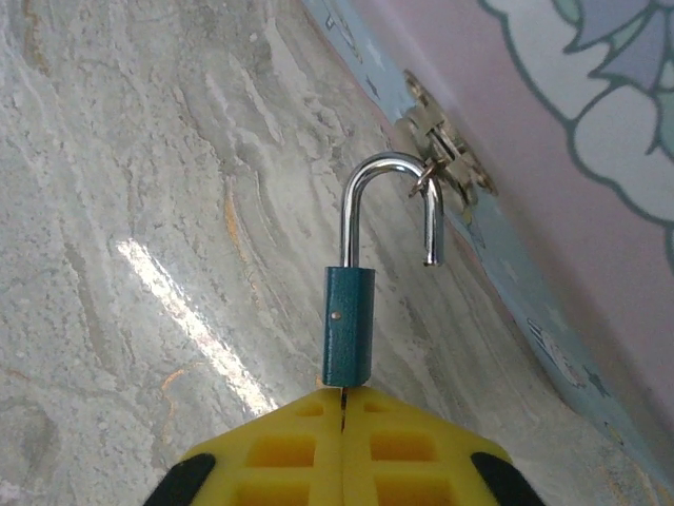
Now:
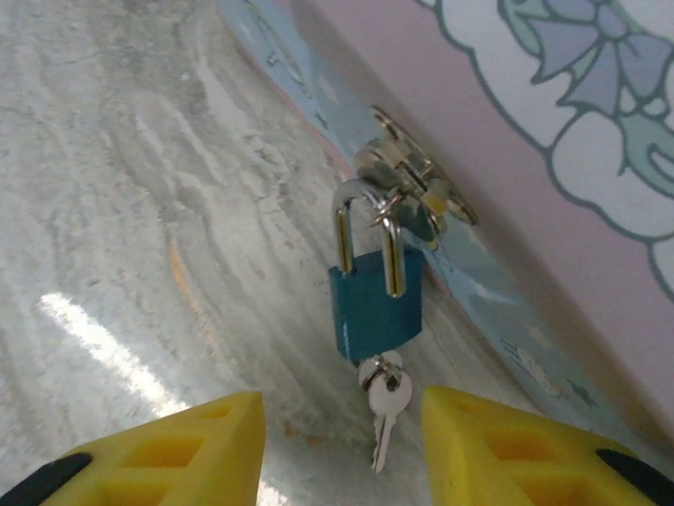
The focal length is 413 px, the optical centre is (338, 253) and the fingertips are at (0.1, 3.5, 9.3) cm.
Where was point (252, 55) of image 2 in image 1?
[313, 17]
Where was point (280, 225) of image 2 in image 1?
[330, 186]
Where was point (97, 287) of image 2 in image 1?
[161, 229]
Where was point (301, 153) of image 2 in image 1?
[357, 118]
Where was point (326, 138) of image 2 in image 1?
[376, 104]
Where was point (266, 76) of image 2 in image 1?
[326, 39]
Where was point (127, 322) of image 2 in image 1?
[184, 264]
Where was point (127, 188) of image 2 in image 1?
[193, 141]
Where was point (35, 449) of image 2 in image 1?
[102, 364]
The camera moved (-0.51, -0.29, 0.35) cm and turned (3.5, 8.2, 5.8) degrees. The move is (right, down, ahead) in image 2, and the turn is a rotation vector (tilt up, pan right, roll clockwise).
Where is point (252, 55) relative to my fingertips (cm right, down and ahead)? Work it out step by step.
Match in image 1: (313, 17)
Lens distortion: small, but the point shifts too little to triangulate reliably
Depth by eye ≈ 11.9 cm
Right of the camera = (x - centre x) · depth / focal length = (252 - 338) · 11.9 / 413 = -2.5 cm
Down from the camera = (y - centre y) · depth / focal length = (55 - 253) · 11.9 / 413 = -5.7 cm
Offset = (right, down, depth) - fingertips = (-2.5, -5.7, 11.9) - (0.1, 3.5, 9.3) = (-2.6, -9.2, 2.6) cm
Is that point where the fingertips would close? no
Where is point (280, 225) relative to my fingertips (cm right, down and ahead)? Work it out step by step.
Match in image 1: (330, 186)
Lens distortion: small
Corrected for the turn = (330, 186) rotated by (-3.5, -8.2, -5.8) degrees = (265, 215)
Shift in x = 265 - 280 = -15 px
Pixels from centre = 265 - 338 = -73 px
Depth = (focal length · move right - pixels from centre · move ahead) / shift = (413 · (-0.51) - (-73) · 0.35) / (-15) = (-210.63 - (-25.55)) / (-15) = -185.08 / (-15) = 12.3 cm
Right of the camera = (x - centre x) · depth / focal length = (280 - 338) · 12.3 / 413 = -1.7 cm
Down from the camera = (y - centre y) · depth / focal length = (225 - 253) · 12.3 / 413 = -0.8 cm
Offset = (right, down, depth) - fingertips = (-1.7, -0.8, 12.3) - (0.1, 3.5, 9.3) = (-1.8, -4.3, 3.0) cm
Is that point where the fingertips would close? no
